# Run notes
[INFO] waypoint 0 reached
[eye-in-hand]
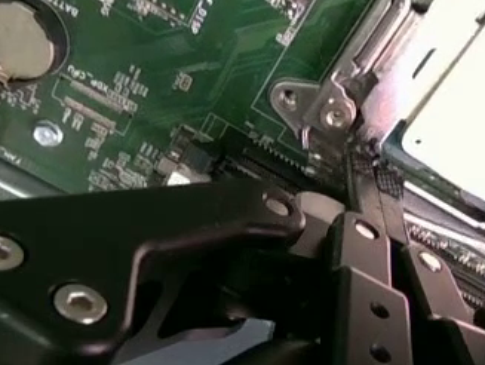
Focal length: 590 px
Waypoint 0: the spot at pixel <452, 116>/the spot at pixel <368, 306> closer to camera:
the spot at pixel <368, 306>
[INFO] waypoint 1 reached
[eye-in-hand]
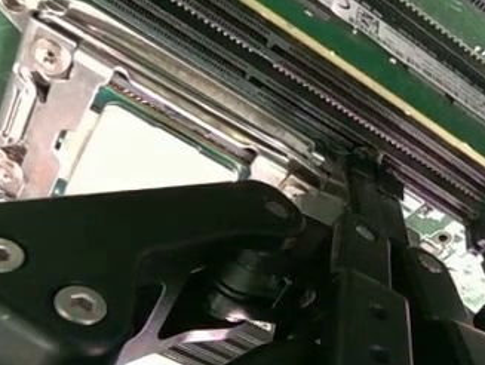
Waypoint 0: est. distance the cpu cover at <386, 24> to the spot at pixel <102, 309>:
0.095 metres
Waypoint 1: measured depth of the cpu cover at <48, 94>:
0.155 metres
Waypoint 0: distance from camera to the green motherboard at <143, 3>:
0.152 metres
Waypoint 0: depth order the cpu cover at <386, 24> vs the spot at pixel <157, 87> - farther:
the spot at pixel <157, 87>
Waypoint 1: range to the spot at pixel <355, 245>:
0.111 metres
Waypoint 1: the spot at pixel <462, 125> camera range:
0.108 metres
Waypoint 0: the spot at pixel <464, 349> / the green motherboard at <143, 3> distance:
0.112 metres
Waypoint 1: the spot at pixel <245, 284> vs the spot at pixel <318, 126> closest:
the spot at pixel <245, 284>
